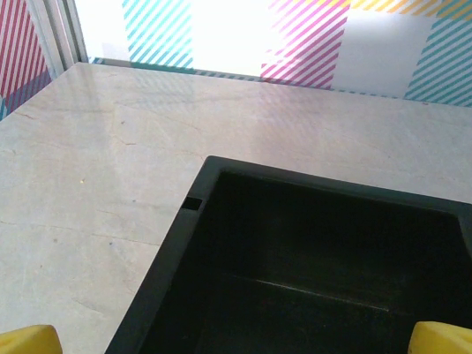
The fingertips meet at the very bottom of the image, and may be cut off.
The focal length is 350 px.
Q: In gripper coordinates, how is the black two-compartment bin at pixel column 185, row 229 offset from the fingertips?
A: 0.7 inches to the left, then 0.2 inches up, then 2.1 inches forward.
